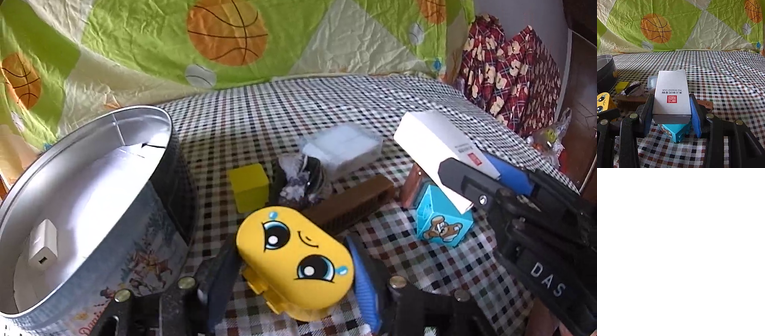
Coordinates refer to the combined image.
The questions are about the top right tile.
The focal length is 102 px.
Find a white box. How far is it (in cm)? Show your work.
Pixel: (672, 97)
Endpoints: (654, 97), (688, 96)
Span in pixels = sqrt((688 - 654)^2 + (97 - 96)^2) = 34 px
Actual span: about 3.9 cm
Depth = focal length * actual span / span in pixels = 102 * 3.9 / 34 = 11.7 cm
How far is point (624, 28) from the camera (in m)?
0.472
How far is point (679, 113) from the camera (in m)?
0.094
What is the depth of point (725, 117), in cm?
14.9
